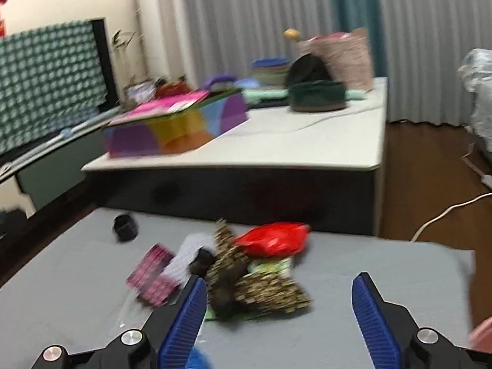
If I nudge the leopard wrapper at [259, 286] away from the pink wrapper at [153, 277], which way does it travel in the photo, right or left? right
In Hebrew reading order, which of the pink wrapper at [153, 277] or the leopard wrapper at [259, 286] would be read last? the pink wrapper
